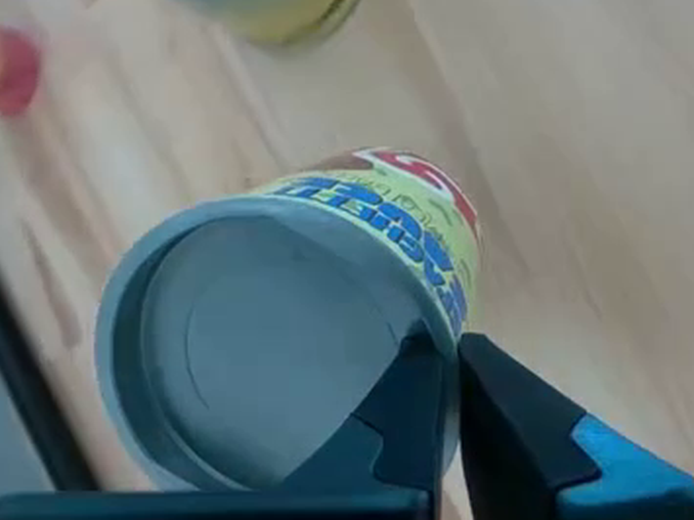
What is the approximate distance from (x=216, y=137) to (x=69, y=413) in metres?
0.229

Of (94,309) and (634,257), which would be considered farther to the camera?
(94,309)

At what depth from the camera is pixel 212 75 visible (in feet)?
1.350

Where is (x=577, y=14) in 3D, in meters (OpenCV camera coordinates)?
(0.073, -0.077, 0.194)

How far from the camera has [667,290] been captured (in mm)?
187

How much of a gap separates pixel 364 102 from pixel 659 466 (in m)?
0.180

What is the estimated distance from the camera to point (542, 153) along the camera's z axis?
200 millimetres

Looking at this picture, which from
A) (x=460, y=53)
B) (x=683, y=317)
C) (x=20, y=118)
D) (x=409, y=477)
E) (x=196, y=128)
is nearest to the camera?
(x=409, y=477)

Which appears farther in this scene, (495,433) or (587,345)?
(587,345)

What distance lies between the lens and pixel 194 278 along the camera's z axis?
120 millimetres

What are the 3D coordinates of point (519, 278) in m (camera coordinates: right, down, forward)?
(0.056, 0.006, 0.204)

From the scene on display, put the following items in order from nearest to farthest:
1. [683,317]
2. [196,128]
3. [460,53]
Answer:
1. [683,317]
2. [460,53]
3. [196,128]

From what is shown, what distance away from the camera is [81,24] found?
44.8cm

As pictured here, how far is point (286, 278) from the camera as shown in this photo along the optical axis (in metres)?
0.115

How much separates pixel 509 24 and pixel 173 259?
0.463 feet

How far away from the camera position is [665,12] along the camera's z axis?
0.184 meters

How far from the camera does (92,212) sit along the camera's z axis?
0.452m

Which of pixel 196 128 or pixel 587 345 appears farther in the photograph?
pixel 196 128

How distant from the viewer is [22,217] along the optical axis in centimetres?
47.5

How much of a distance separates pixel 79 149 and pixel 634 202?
0.386m

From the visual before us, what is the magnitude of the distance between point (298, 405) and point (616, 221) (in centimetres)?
12.4

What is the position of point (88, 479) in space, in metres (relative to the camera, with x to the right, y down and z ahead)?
(-0.184, 0.157, 0.465)

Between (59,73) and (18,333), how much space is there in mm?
191
